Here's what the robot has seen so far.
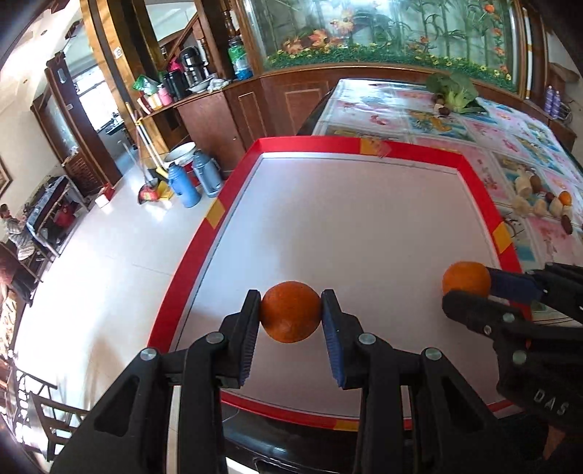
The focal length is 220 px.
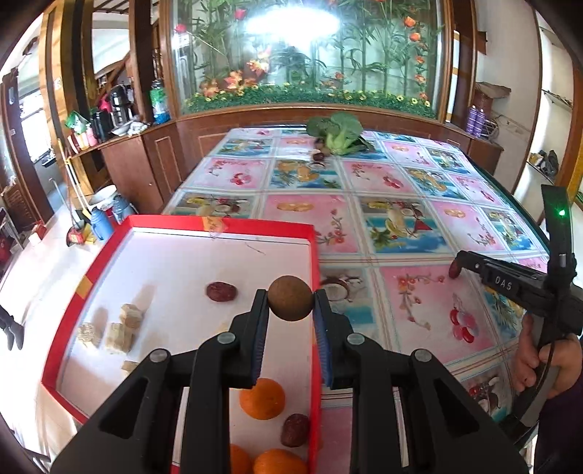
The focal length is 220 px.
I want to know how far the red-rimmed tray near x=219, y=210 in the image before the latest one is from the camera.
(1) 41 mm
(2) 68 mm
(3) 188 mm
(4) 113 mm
(3)
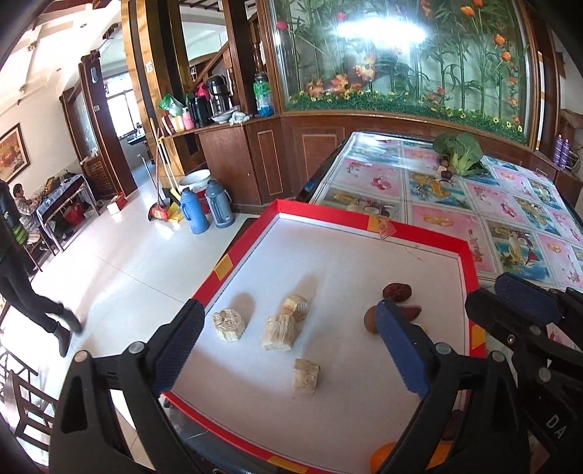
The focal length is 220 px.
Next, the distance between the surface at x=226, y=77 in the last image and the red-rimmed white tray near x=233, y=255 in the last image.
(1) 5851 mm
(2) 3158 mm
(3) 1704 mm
(3)
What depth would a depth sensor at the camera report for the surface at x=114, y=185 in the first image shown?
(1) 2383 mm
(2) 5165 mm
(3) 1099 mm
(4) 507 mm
(1)
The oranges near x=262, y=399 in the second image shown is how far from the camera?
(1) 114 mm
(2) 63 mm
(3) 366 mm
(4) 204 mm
(1)
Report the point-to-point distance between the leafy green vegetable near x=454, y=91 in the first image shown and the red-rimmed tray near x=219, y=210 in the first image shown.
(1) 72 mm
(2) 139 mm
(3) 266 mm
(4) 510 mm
(4)
